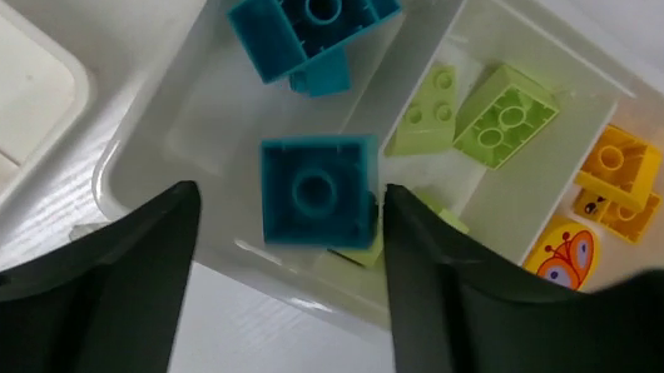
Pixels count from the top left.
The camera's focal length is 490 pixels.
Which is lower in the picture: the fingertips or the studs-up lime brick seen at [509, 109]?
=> The fingertips
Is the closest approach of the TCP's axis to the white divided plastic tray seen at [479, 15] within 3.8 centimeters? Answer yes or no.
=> No
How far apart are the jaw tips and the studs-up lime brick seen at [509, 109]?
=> 14.9 centimeters
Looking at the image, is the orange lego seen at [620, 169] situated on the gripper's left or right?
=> Right
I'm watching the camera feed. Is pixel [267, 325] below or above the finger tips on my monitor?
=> Below
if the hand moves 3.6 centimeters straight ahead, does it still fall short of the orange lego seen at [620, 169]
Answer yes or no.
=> Yes
